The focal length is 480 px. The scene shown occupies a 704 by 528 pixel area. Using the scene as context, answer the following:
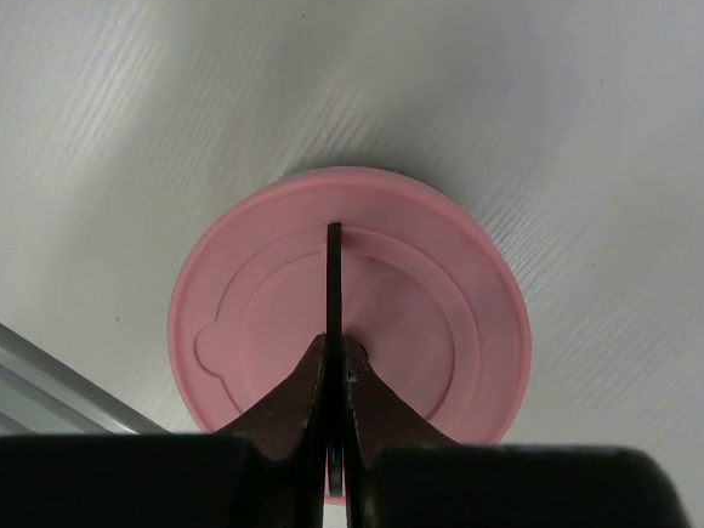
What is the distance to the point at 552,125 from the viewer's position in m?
0.202

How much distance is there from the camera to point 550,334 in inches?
9.01

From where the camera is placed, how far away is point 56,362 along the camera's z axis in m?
0.256

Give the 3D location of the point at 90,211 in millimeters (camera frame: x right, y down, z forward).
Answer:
(-128, -25, 229)

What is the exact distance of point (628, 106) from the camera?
19.8 cm

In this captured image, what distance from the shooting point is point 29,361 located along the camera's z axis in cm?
25.6

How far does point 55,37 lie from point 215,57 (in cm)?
7.3

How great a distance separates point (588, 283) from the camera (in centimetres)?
22.0

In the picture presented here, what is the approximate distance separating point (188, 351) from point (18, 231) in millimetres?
138

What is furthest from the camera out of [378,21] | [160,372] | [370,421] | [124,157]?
[160,372]

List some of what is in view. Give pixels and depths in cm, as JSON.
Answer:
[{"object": "pink lid", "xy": [443, 334], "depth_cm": 15.9}]

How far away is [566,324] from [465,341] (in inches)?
3.75

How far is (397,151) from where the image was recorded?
0.690 feet

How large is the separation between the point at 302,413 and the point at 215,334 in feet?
0.292

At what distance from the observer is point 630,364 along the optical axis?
230mm

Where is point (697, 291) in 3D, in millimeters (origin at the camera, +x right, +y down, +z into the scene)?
(158, 13, 217)

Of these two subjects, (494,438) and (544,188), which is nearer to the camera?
(494,438)

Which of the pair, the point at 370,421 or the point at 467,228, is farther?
the point at 467,228
